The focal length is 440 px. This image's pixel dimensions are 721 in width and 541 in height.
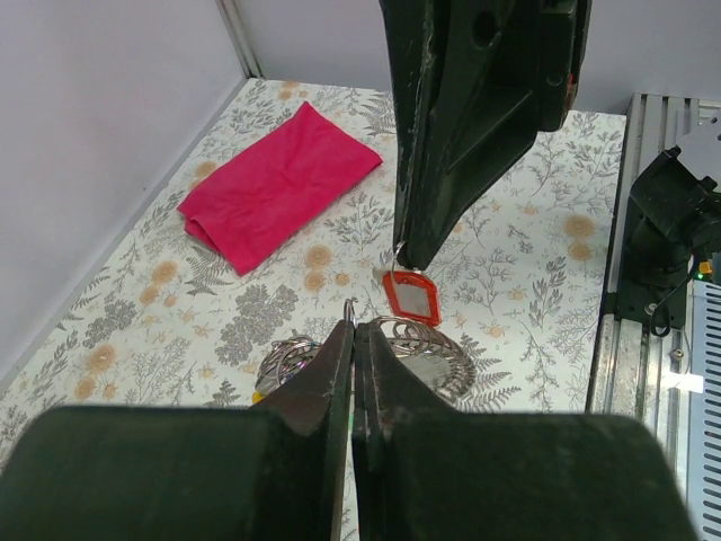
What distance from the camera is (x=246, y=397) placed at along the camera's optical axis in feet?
1.736

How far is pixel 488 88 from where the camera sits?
165 millimetres

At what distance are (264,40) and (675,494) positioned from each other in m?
1.003

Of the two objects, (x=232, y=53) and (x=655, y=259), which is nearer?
(x=655, y=259)

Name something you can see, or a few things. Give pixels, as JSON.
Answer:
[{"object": "red-tagged key", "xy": [412, 296]}, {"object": "ring", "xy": [350, 310]}]

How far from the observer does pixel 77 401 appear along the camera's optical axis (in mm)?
562

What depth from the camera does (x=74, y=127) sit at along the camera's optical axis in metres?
0.631

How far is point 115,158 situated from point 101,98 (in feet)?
0.297

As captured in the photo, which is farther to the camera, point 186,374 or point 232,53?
point 232,53

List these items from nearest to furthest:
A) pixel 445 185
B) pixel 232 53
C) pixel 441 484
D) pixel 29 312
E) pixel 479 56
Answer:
pixel 441 484, pixel 479 56, pixel 445 185, pixel 29 312, pixel 232 53

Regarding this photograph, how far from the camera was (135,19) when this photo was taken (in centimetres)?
68.0

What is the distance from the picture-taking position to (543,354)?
0.498 m

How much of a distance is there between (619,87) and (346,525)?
815 mm

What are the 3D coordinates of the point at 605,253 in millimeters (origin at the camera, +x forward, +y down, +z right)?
(554, -30, 309)

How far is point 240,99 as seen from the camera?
870 mm

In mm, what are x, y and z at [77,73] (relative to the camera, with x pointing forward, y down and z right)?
(617, -289, -408)

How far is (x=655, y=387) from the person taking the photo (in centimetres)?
46.1

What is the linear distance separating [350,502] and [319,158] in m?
0.664
